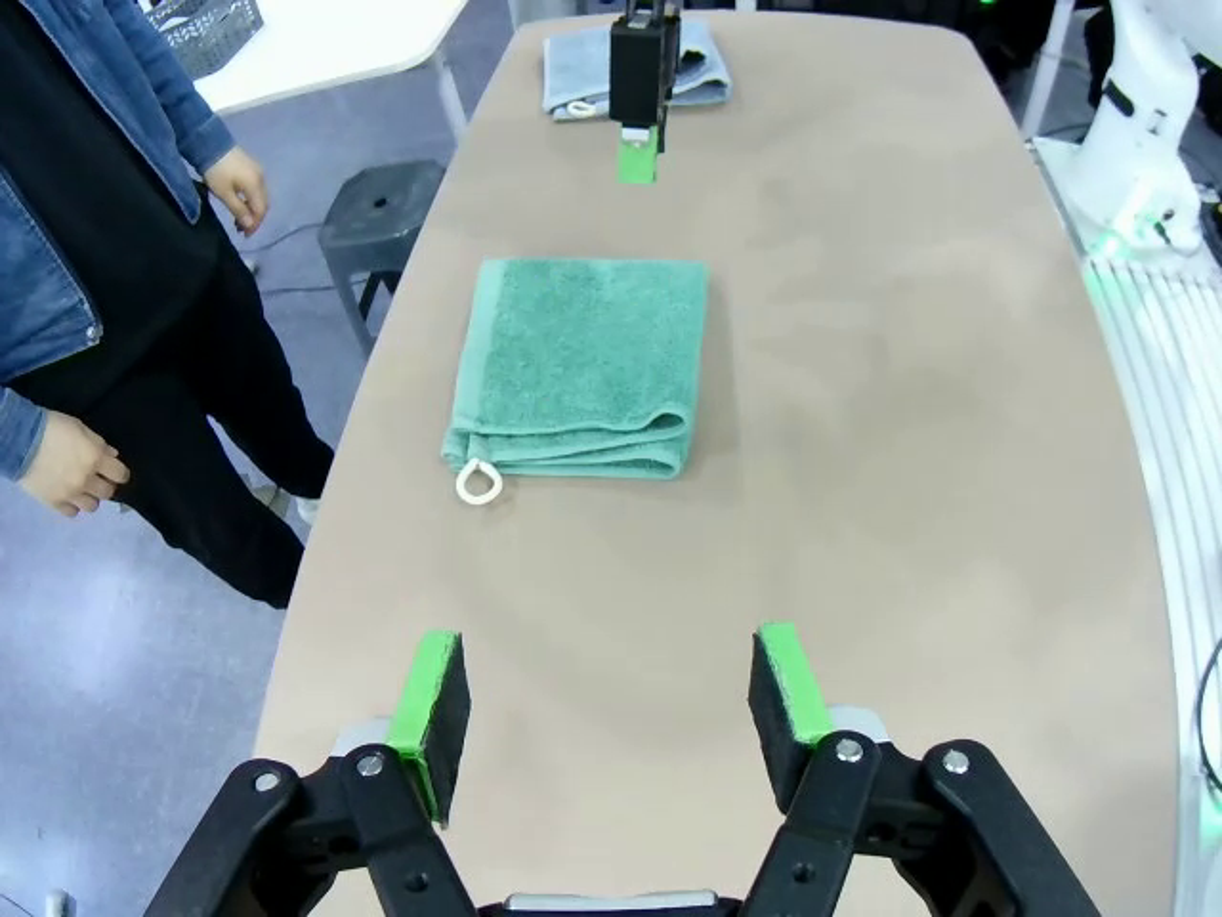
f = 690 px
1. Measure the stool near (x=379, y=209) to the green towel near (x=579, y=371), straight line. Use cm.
110.6 cm
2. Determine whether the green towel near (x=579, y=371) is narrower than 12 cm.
no
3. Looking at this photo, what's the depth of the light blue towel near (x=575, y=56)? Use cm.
69.5 cm
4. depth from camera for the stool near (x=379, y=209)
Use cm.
136.3 cm
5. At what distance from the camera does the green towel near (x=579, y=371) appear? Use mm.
493 mm
